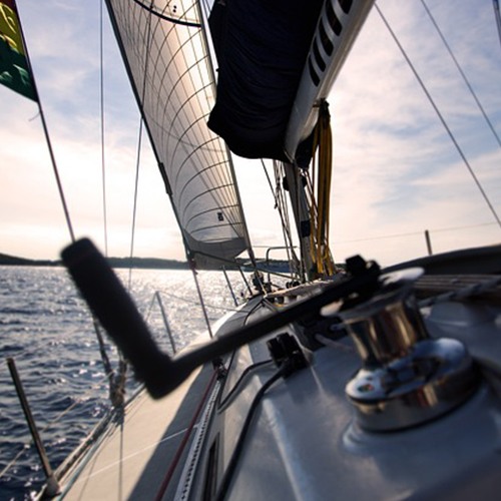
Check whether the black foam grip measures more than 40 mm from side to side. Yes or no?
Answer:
no
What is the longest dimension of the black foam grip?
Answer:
approximately 135 mm
